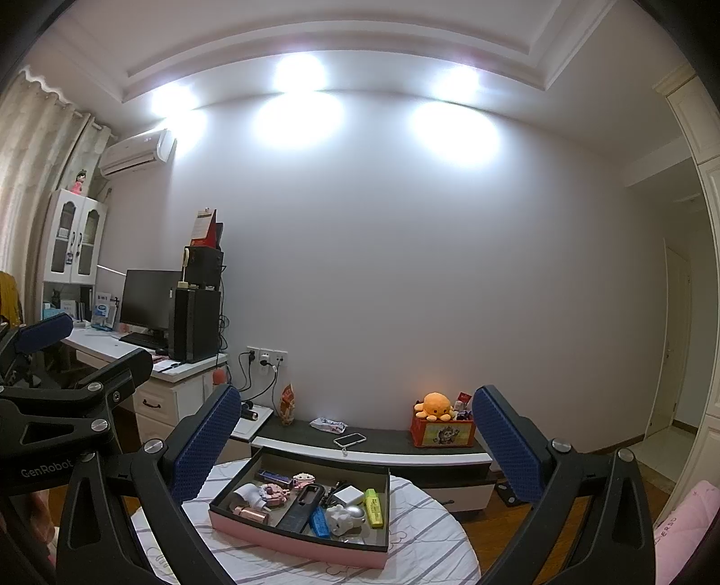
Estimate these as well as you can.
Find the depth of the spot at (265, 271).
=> 1.50 metres
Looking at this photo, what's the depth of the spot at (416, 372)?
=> 1.48 metres
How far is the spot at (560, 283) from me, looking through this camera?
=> 1.46 metres
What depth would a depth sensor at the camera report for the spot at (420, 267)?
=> 1.48 metres
